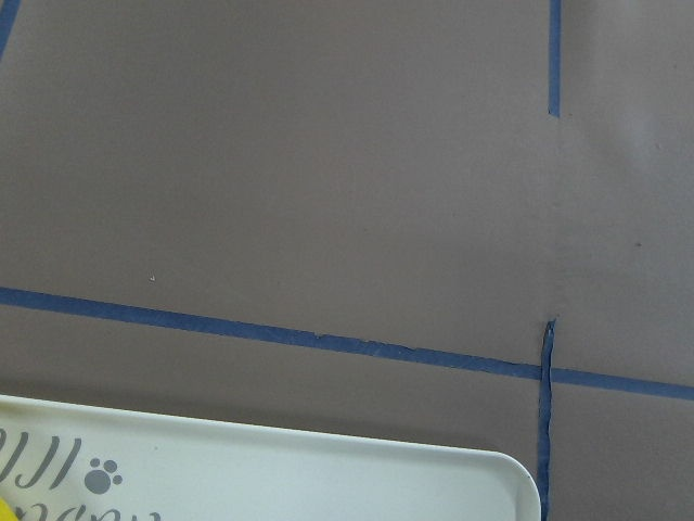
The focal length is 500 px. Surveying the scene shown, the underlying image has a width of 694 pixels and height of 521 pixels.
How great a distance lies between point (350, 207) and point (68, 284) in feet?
0.610

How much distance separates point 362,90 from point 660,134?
0.260 metres

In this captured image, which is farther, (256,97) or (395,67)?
(395,67)

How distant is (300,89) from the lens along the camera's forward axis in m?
0.366

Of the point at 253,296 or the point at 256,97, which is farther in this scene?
the point at 256,97

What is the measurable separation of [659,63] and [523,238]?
22.4cm

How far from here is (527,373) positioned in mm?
356

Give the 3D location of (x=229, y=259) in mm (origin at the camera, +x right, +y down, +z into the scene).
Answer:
(-77, -2, 330)

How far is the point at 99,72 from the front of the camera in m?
0.338

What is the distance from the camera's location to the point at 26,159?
1.039 feet

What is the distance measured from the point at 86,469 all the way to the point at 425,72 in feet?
1.160

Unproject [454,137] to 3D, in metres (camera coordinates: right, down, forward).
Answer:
(0.082, -0.096, 0.384)

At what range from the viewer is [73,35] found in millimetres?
340

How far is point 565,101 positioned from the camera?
413mm

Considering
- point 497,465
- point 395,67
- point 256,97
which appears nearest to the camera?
point 497,465

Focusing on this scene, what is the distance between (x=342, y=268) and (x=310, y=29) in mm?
183

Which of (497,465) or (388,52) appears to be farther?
(388,52)

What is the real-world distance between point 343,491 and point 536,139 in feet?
0.971

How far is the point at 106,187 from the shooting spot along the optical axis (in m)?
0.323

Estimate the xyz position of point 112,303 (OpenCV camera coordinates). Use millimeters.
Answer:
(-144, 25, 309)

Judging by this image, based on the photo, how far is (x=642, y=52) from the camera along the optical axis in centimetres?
44.2

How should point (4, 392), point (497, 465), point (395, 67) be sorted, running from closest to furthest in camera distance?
point (4, 392) < point (497, 465) < point (395, 67)

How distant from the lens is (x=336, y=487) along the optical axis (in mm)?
311
